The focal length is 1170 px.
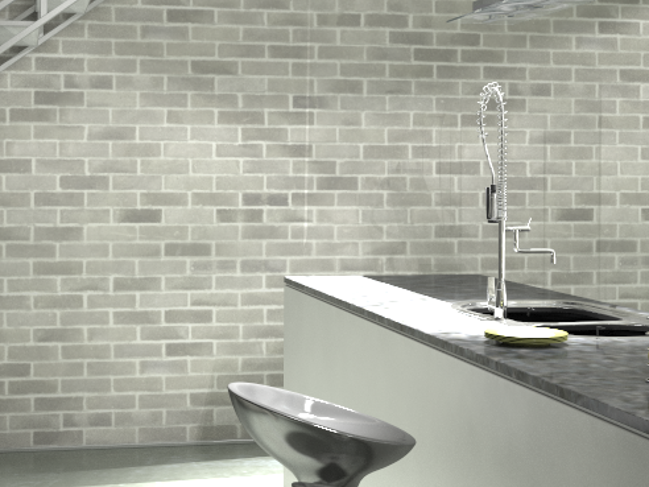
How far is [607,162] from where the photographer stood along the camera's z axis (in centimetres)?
670

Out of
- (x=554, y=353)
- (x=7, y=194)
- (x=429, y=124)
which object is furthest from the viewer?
(x=429, y=124)

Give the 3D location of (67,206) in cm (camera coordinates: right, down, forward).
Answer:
(-132, -19, 595)

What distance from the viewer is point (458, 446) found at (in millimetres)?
3148

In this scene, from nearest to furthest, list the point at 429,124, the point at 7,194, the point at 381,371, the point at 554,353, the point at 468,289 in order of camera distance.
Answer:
the point at 554,353
the point at 381,371
the point at 468,289
the point at 7,194
the point at 429,124

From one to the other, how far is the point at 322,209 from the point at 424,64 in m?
0.97

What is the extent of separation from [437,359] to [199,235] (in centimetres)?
303

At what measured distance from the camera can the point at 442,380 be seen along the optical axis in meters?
3.25

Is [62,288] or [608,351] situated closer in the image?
[608,351]

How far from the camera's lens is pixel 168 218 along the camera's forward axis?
6.09m

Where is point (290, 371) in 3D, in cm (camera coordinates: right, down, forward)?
(-15, 54, 502)

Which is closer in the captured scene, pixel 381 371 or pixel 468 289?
pixel 381 371

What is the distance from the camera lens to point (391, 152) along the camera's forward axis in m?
6.38

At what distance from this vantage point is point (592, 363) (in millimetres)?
2872

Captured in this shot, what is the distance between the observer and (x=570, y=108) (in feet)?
21.7

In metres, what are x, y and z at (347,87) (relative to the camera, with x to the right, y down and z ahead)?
(0.12, -0.84, 6.29)

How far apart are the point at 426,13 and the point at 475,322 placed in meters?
3.14

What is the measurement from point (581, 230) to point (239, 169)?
6.47 feet

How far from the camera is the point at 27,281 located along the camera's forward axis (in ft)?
19.4

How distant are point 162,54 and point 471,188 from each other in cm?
184

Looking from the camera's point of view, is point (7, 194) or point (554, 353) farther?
point (7, 194)

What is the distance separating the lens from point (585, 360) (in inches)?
115

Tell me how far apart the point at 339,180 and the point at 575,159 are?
137 centimetres
